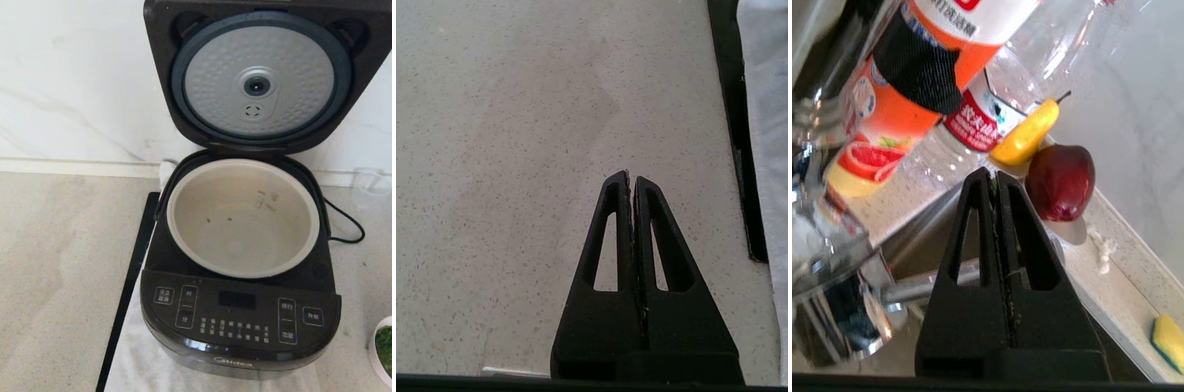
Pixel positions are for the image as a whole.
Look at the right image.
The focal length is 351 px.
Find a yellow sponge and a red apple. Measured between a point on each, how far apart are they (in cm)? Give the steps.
Yellow sponge: pixel (1180, 351), depth ≈ 38.9 cm
Red apple: pixel (1061, 182), depth ≈ 36.5 cm
Difference across the image ≈ 23.6 cm
Depth difference = 38.9 − 36.5 = 2.4 cm
Total distance = √(difference across the image² + depth difference²) = √(23.6² + 2.4²) = 23.7 cm
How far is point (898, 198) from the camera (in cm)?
26.9
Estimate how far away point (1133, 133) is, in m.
0.40
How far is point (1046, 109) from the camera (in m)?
0.37
